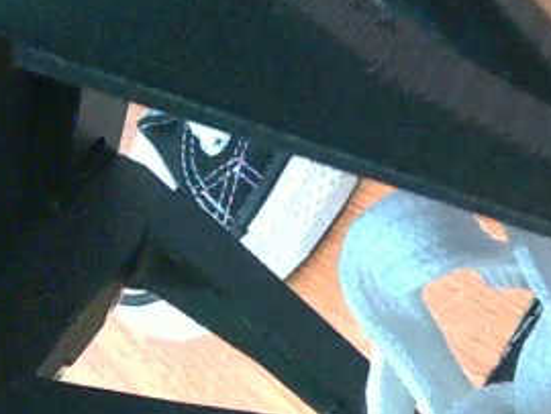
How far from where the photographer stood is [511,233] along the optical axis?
0.319 ft

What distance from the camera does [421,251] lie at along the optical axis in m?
0.095

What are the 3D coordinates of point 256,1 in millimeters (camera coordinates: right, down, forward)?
(-1, -16, 64)

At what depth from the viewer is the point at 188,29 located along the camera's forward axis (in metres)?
0.065

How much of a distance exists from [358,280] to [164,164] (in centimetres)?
16.0

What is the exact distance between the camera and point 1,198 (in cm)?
13.0

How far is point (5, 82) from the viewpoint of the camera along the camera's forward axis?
0.373ft

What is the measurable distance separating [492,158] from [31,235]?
0.281 feet

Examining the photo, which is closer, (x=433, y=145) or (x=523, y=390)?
(x=433, y=145)

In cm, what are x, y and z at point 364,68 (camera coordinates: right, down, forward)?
(0.8, -1.2, 6.8)

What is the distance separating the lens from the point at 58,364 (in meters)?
0.125

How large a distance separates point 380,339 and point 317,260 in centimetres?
14.5

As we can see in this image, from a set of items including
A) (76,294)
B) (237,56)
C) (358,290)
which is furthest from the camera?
(76,294)

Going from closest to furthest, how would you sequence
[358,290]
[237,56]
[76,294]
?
[237,56] → [358,290] → [76,294]

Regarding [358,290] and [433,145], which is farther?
[358,290]

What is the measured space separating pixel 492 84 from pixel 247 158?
15.4 cm

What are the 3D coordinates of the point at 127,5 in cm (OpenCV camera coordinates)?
(-1.1, -1.5, 6.4)

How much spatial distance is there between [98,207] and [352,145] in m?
0.079

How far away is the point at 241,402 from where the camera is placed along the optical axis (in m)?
0.257

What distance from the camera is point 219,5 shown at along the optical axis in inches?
2.51

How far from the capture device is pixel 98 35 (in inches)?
2.58

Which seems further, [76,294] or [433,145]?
[76,294]
